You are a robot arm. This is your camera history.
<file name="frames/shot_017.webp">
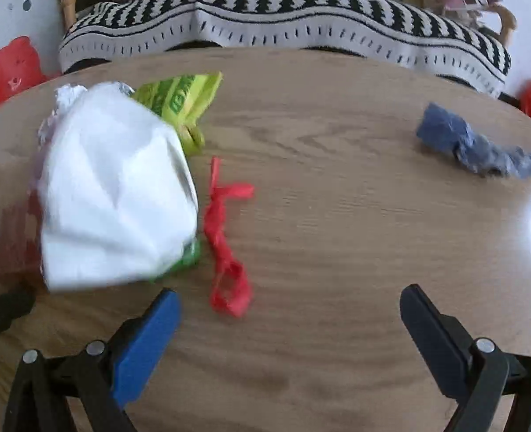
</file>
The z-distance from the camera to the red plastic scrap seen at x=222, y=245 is 0.13m.
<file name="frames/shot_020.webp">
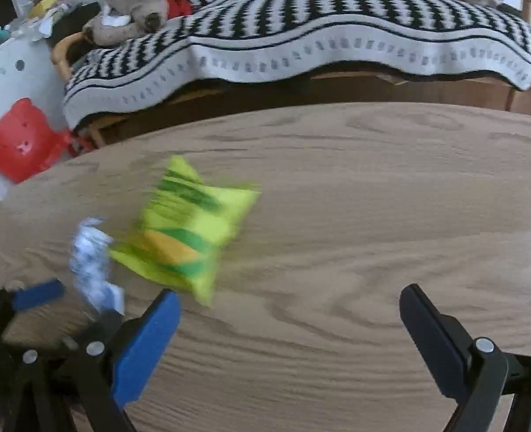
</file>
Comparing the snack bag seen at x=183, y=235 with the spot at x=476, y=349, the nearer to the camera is the spot at x=476, y=349.
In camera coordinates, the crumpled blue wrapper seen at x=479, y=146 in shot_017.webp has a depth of 0.16m.
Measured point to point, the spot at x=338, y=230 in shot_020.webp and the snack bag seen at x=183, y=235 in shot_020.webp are 0.10m apart.
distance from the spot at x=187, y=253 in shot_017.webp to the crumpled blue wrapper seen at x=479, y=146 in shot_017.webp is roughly 0.21m
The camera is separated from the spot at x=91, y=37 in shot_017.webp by 0.63m.
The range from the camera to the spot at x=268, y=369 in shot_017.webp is 0.10m.
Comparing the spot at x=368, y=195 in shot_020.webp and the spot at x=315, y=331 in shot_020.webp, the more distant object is the spot at x=368, y=195 in shot_020.webp.
